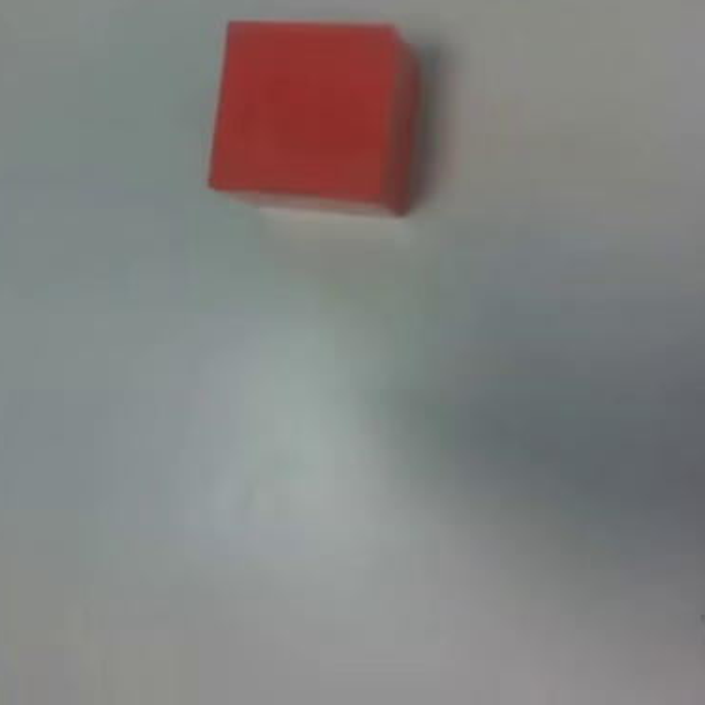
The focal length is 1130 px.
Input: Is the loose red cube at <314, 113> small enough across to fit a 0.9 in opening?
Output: no
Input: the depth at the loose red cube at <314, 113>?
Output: Around 0.26 m.
